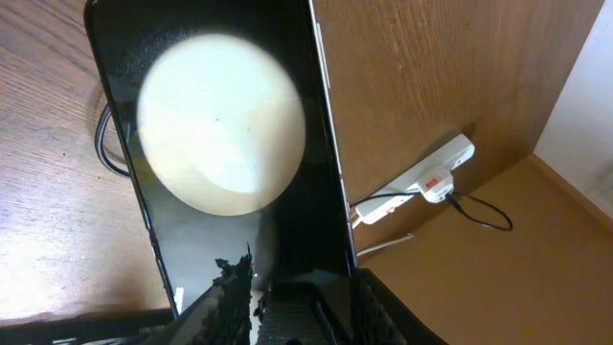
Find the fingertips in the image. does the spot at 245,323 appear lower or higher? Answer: lower
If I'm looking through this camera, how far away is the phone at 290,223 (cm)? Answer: 10.4 centimeters
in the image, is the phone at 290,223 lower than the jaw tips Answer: no
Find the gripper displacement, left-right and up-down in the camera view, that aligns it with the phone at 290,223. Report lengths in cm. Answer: 0.4 centimeters left, 1.1 centimeters up
